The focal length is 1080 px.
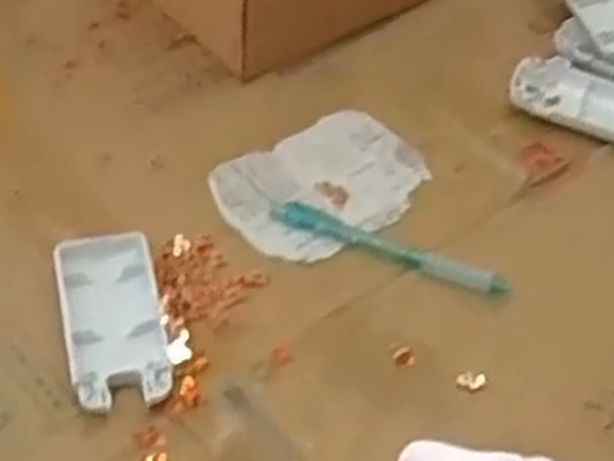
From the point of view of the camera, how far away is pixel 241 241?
56.1cm

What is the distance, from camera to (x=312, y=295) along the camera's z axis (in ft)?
1.762

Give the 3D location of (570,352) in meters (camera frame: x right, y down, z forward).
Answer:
(0.129, 0.059, 0.533)

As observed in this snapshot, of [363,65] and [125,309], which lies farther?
[363,65]

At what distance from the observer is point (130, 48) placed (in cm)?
65.1

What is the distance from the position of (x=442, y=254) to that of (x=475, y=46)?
0.570 ft

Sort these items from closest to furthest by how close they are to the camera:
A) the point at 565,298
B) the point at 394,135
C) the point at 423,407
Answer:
the point at 423,407, the point at 565,298, the point at 394,135

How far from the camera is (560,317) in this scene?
0.546m

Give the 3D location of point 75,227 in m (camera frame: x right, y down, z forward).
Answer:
(-0.119, -0.002, 0.555)

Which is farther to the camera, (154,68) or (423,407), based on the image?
(154,68)

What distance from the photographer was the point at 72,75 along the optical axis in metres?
0.628

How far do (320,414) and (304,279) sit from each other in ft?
0.245

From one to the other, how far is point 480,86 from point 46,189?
26.5 cm

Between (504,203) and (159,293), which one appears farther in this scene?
(504,203)

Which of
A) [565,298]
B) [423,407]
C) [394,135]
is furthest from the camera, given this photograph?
[394,135]

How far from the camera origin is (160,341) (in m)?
0.507

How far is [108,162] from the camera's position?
0.587 m

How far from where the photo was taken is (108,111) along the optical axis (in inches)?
24.08

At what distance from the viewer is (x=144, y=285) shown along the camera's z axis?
530mm

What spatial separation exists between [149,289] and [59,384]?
64 millimetres

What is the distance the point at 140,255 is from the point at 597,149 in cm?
27.3

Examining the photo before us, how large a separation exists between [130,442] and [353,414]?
3.98 inches

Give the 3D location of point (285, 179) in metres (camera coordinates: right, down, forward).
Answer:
(-0.012, -0.028, 0.590)
